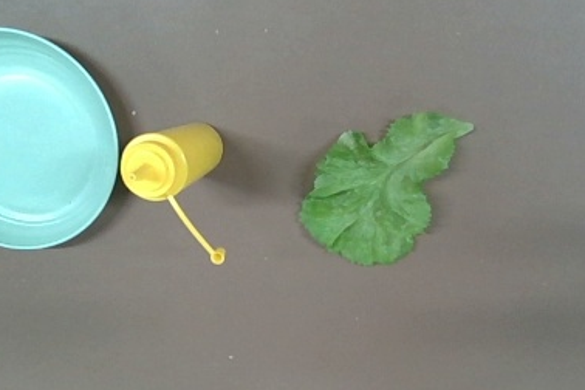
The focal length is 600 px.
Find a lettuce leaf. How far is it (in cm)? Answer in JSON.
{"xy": [366, 208], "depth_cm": 54.9}
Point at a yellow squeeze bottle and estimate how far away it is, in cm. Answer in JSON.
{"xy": [166, 161], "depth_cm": 40.6}
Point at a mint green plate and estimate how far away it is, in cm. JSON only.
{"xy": [8, 119], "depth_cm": 55.0}
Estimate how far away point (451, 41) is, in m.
0.514
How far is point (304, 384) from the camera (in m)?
0.615
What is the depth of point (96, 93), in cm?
52.0
